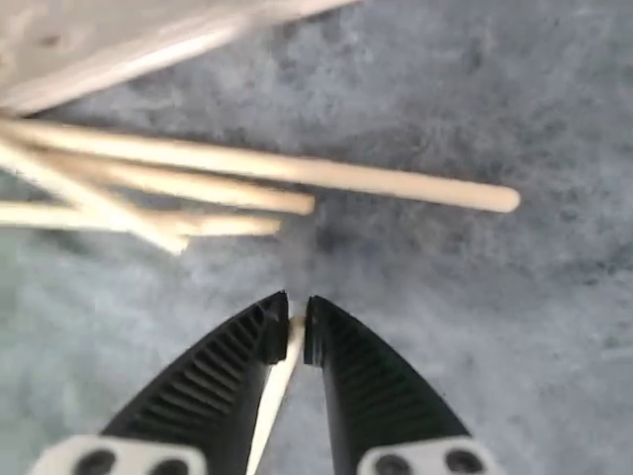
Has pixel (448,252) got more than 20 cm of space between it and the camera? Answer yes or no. no
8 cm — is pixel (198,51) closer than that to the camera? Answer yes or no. no
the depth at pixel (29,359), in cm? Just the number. 14.8
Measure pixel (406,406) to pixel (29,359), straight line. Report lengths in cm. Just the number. 12.8
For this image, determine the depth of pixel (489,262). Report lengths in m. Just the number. 0.119
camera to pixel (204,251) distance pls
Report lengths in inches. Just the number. 5.0
